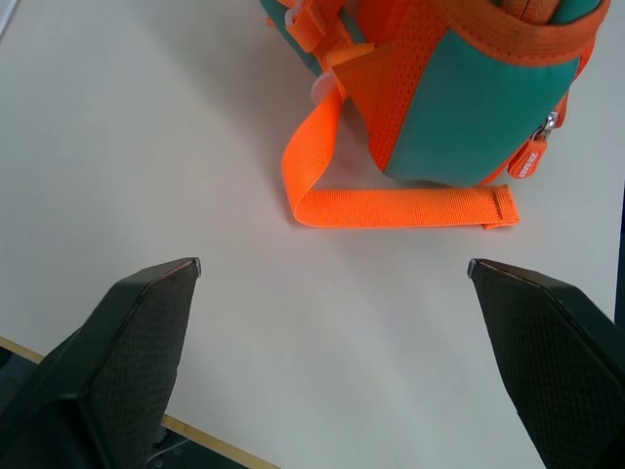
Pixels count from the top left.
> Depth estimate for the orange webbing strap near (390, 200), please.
about 20.3 cm
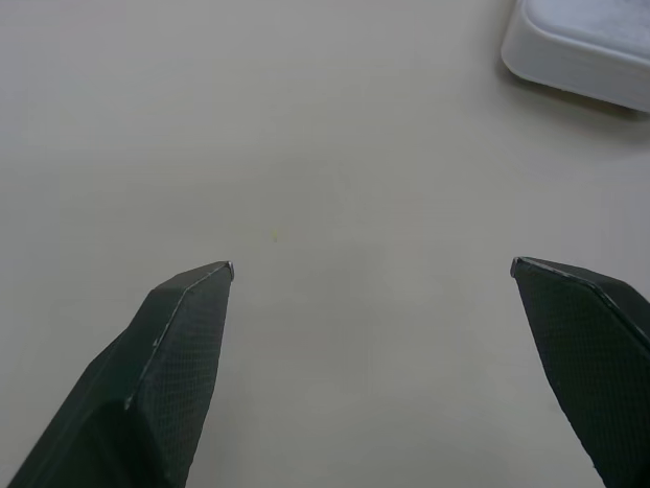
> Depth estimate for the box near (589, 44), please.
about 16.3 cm
